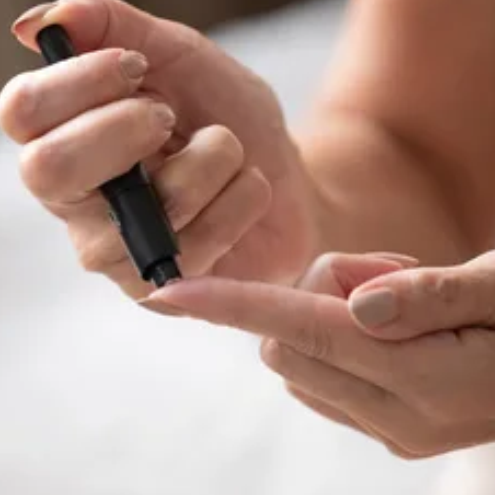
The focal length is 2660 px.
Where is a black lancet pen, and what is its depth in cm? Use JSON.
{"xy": [128, 196], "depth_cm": 83.2}
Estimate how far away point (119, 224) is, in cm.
83.6
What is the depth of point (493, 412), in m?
0.820
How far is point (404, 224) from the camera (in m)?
1.017
